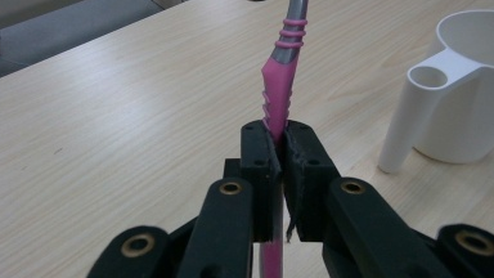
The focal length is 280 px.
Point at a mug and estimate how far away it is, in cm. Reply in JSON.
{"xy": [461, 104], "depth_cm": 18.6}
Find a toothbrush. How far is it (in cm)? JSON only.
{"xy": [279, 68], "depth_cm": 9.0}
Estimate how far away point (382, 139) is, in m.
0.253
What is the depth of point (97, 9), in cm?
199.4
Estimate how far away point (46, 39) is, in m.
1.773
